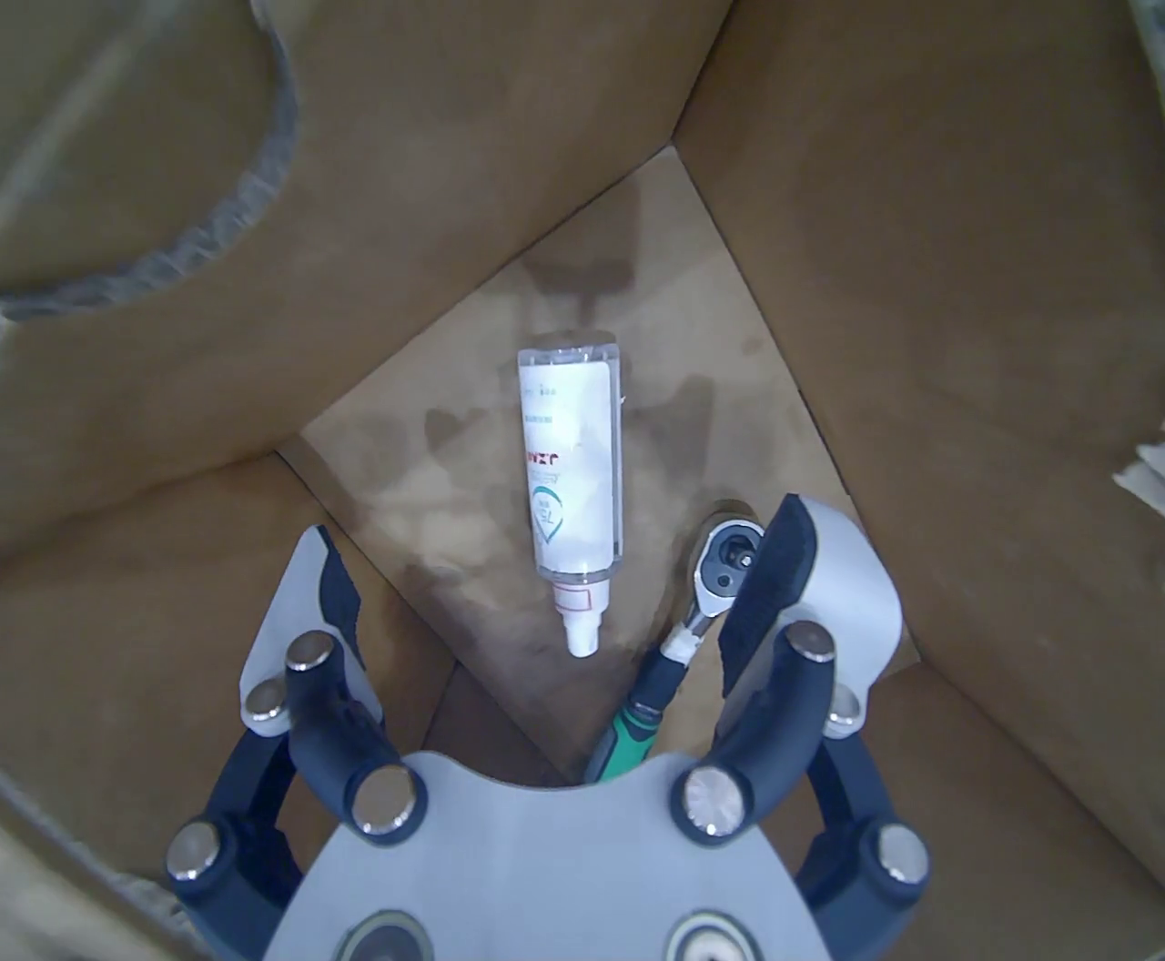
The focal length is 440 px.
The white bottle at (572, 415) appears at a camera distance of 0.17m.
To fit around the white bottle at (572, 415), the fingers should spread 0.04m.
